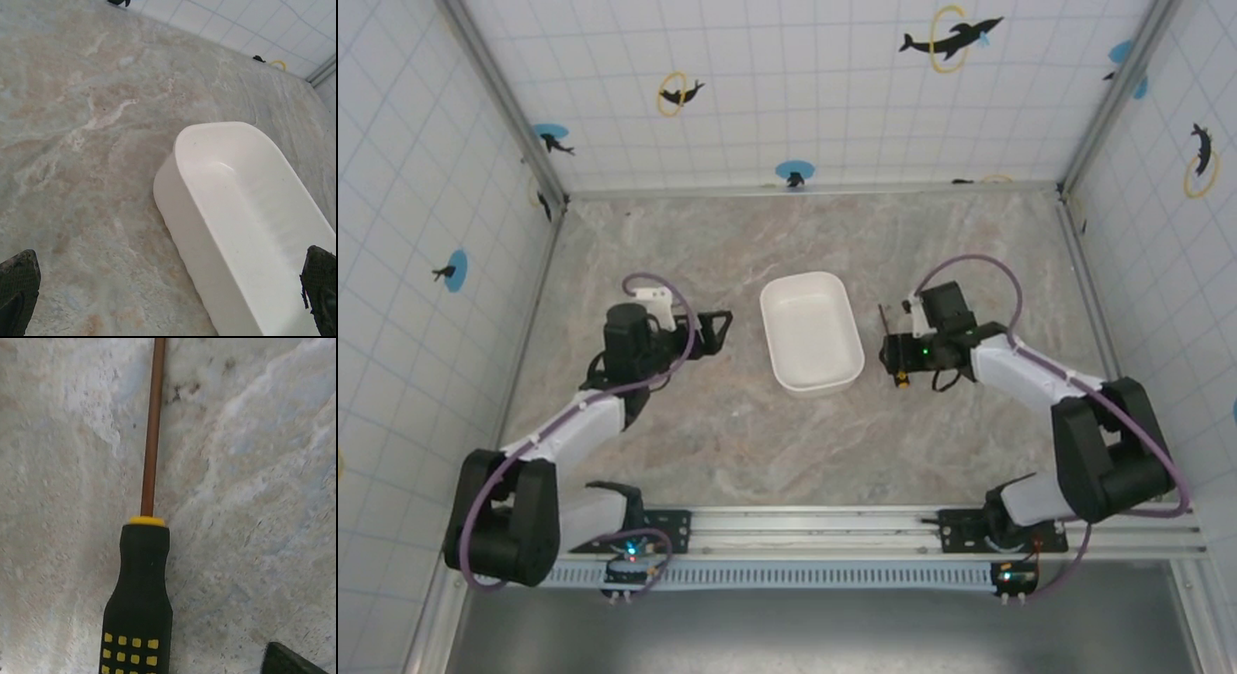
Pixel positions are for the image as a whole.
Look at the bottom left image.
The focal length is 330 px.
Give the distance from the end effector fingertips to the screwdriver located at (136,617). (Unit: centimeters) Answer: 2.1 centimeters
